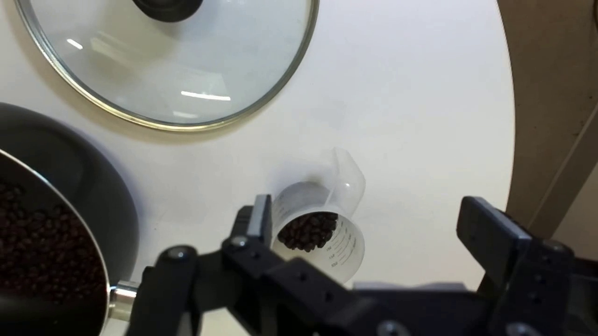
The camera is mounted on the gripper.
Between pixel [459, 71] and pixel [545, 309], the one that lies farther from the camera is pixel [459, 71].
The vector from the table near [420, 130] to pixel [459, 71] has a length of 6.8 cm.
The table near [420, 130] lies at roughly 36.0 cm from the camera.
Looking through the camera, pixel [493, 115] is about 36.1 cm away.
In this image, the depth of pixel [262, 283] is roughly 9.5 cm.
